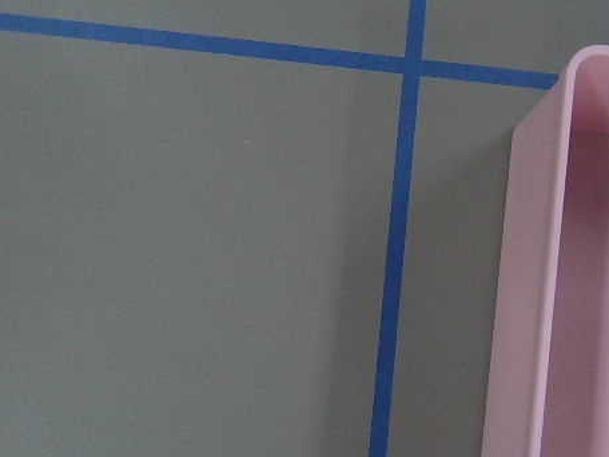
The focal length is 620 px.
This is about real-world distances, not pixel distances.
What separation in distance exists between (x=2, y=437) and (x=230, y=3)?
27.6cm

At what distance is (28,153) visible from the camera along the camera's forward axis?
0.363 metres

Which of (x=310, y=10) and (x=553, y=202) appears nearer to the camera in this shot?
(x=553, y=202)

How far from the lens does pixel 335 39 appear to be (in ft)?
1.189

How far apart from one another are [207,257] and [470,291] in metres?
0.152

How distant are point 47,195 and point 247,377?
0.153 meters

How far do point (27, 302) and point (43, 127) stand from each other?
0.099 m

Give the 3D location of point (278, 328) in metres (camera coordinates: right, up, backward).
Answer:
(-0.015, -0.056, -0.355)

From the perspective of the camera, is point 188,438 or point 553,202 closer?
point 553,202

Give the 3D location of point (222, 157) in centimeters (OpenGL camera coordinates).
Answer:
(-4.7, 4.1, -36.0)

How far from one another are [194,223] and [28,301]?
3.97 inches

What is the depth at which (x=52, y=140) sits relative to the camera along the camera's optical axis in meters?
0.363

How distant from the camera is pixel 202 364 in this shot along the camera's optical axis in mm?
355

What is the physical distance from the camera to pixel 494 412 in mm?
324

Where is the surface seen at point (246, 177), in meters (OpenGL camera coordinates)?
(-0.033, 0.030, -0.360)

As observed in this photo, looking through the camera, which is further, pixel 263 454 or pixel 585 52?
pixel 263 454

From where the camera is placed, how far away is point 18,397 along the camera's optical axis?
1.169ft

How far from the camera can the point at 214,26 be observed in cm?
36.4

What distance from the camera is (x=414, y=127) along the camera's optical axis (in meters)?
0.360

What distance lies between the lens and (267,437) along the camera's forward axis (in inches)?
13.88

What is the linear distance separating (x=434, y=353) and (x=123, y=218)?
0.633ft
